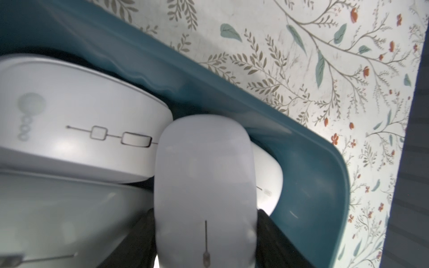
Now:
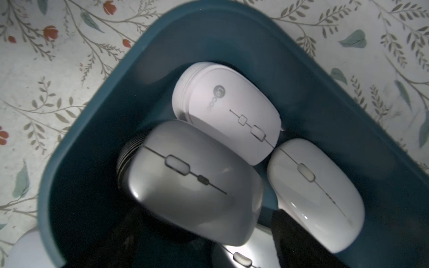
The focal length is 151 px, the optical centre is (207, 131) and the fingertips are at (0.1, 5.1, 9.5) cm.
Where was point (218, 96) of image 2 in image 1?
[34, 112]
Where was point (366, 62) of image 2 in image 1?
[255, 10]
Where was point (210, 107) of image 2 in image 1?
[24, 134]
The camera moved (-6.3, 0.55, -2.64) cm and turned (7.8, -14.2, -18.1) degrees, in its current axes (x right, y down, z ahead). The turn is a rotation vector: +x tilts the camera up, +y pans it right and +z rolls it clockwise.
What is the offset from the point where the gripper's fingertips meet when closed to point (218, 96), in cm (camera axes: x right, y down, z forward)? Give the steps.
In image 1: (34, 112)
Lens distortion: small
Corrected for the turn = (34, 112) rotated by (-7.8, 14.2, 18.1) degrees = (113, 98)
Parallax in x = 113 - 218 = -105 px
Pixels from centre = 113 - 207 = -94 px
Depth = (focal length * move right - pixels from centre * move ahead) / parallax = (151 * (-6.3) - (-94) * (-2.64)) / (-105) = (-951.3 - 248.16) / (-105) = -1199.46 / (-105) = 11.4 cm
Right of the camera: about 0.8 cm
Down from the camera: about -2.4 cm
Offset = (right, down, depth) - fingertips = (0.8, -2.4, 11.4) - (0.1, 5.1, 9.5) = (0.7, -7.5, 1.9) cm
Between the fingers? no
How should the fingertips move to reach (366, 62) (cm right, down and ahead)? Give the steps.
In image 1: (255, 10)
Lens distortion: small
Corrected for the turn = (255, 10) rotated by (-7.8, 14.2, 18.1) degrees = (329, 53)
Parallax in x = 329 - 366 = -37 px
Pixels from centre = 329 - 207 = 122 px
Depth = (focal length * move right - pixels from centre * move ahead) / parallax = (151 * (-6.3) - 122 * (-2.64)) / (-37) = (-951.3 - (-322.08)) / (-37) = -629.22 / (-37) = 17.0 cm
Right of the camera: about 18.0 cm
Down from the camera: about -7.3 cm
Offset = (right, down, depth) - fingertips = (18.0, -7.3, 17.0) - (0.1, 5.1, 9.5) = (17.9, -12.4, 7.5) cm
Between the fingers? no
